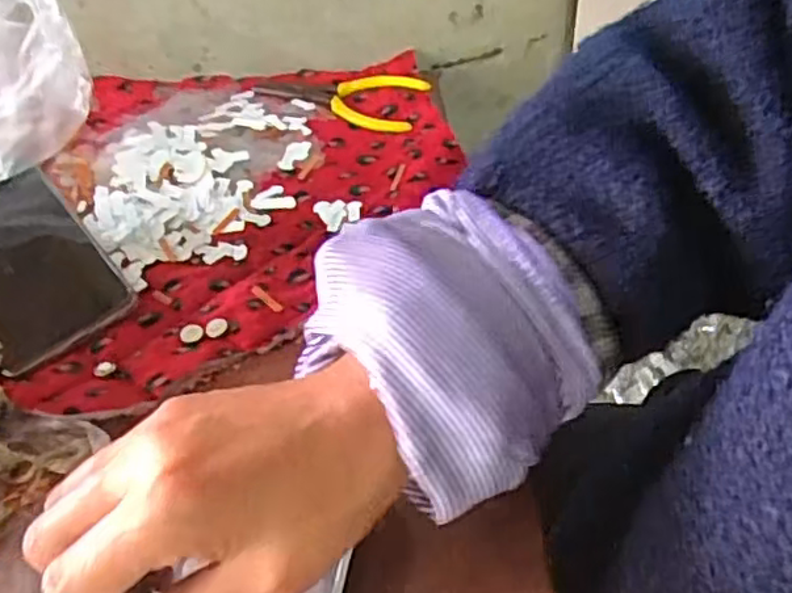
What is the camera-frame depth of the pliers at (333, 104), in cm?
55.1
